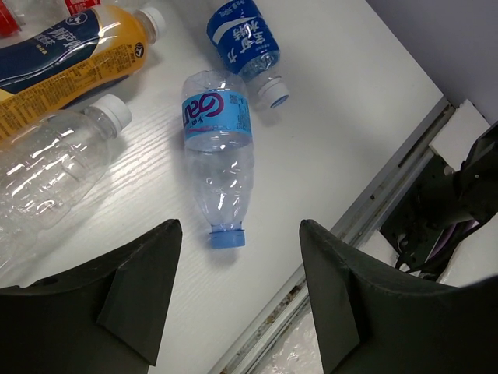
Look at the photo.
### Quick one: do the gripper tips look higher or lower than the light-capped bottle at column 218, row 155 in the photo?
The gripper tips are lower in the photo.

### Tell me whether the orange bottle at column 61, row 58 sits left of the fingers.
yes

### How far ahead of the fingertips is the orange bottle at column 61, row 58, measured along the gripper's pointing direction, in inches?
Looks like 5.6 in.

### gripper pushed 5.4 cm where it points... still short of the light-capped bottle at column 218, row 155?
yes

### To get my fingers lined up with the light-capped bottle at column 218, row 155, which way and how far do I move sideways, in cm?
Should be 2.3 cm left.

